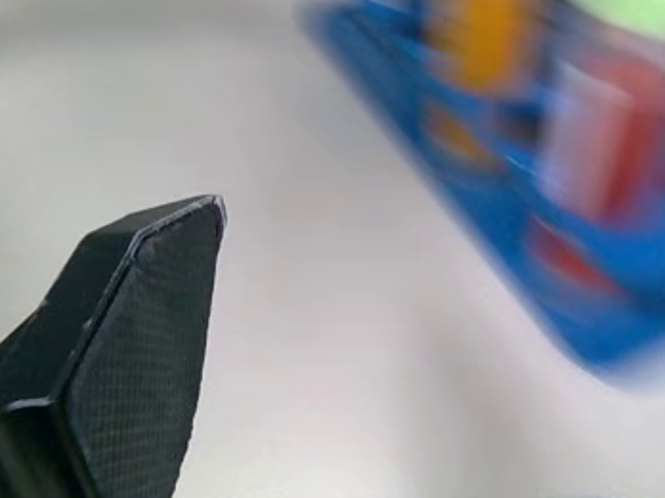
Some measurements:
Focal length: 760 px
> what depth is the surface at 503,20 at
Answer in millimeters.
About 214 mm.
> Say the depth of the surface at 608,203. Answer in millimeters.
About 188 mm.
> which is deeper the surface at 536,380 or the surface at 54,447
The surface at 536,380.
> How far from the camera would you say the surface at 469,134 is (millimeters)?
About 236 mm.
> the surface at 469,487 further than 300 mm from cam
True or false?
False.
